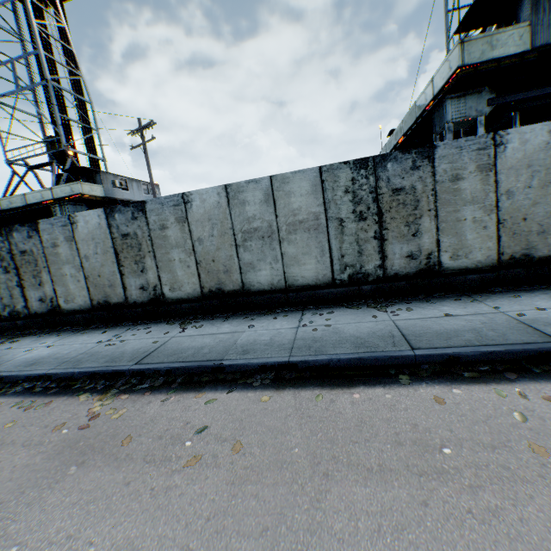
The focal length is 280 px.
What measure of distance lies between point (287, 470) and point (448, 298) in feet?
17.9

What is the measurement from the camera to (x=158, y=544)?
6.89ft

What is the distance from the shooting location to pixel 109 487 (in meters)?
2.69

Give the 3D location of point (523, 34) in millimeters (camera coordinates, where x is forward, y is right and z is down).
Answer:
(8266, 7426, -7245)

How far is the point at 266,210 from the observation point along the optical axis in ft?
23.0

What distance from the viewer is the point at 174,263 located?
775 cm

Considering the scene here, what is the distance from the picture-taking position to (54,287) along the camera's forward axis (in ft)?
28.4

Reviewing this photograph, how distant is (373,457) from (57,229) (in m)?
9.88

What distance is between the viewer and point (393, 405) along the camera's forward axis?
3.27m

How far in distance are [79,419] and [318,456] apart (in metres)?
3.46

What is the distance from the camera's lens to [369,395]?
11.5 feet

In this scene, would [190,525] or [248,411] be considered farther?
[248,411]

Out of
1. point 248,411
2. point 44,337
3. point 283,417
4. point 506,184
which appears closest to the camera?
point 283,417

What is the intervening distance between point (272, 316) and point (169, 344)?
8.03 ft

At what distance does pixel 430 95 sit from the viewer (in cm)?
1105

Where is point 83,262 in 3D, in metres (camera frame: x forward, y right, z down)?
(8.29, -5.76, -0.40)

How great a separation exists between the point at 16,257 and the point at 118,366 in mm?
6752

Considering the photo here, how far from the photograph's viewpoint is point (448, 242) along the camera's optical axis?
637 cm

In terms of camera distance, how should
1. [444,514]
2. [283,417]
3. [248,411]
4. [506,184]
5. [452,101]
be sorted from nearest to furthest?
1. [444,514]
2. [283,417]
3. [248,411]
4. [506,184]
5. [452,101]

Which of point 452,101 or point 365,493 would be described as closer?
point 365,493

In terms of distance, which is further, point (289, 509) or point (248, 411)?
point (248, 411)

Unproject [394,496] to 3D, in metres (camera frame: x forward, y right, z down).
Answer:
(2.20, 0.95, 1.76)

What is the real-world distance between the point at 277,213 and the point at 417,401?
16.6 feet
